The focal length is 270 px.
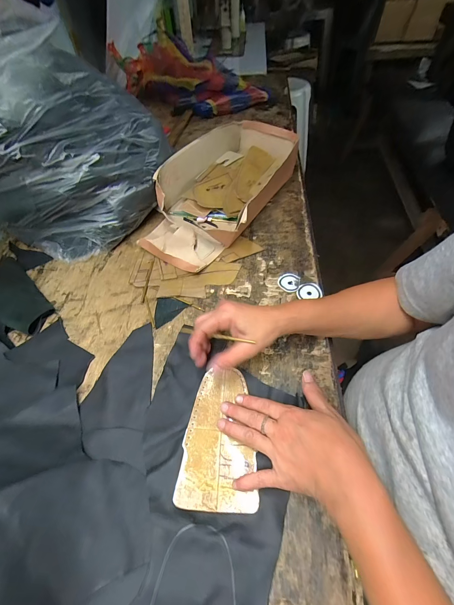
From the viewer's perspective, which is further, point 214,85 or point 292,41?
point 292,41

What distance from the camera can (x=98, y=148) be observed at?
41.4 cm

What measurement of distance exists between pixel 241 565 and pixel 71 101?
0.598 meters

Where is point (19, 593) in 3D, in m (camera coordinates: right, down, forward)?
(-0.162, 0.227, 0.208)

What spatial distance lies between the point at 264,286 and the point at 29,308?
36.6 cm

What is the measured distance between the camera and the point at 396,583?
0.633 feet

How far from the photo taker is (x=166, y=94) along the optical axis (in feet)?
2.722

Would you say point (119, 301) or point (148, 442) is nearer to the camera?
point (148, 442)

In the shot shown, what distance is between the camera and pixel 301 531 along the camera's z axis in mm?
256

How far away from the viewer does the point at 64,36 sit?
715mm

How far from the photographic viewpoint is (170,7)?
1528mm

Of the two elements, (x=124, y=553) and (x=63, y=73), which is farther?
(x=63, y=73)

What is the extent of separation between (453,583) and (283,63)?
243.9 cm

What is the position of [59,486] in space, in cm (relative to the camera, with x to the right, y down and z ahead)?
(-16.7, 18.5, 26.6)

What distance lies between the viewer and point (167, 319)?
40.9cm

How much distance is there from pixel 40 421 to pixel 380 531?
13.94 inches

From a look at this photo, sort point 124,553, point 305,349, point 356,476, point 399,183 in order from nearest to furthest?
point 356,476
point 124,553
point 305,349
point 399,183

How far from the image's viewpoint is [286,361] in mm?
359

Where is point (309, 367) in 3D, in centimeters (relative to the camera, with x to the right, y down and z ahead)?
(10.9, 8.6, 35.2)

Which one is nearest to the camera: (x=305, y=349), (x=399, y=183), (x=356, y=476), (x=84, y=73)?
(x=356, y=476)

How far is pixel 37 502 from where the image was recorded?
25.0 cm

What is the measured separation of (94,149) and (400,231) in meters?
1.717

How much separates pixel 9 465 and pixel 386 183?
1.797m
